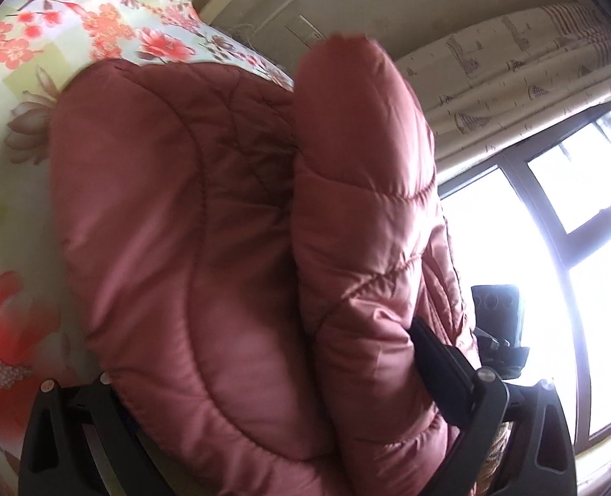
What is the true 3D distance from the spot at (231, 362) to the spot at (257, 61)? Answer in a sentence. Taking depth into account, the spot at (231, 362) and the spot at (257, 61) are 44.3 cm apart.
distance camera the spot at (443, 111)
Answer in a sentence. Seen from the camera, the spot at (443, 111) lies at a depth of 72.4 cm.
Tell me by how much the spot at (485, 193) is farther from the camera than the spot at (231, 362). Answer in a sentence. Compared with the spot at (231, 362), the spot at (485, 193) is farther from the lens by 96.2 cm.
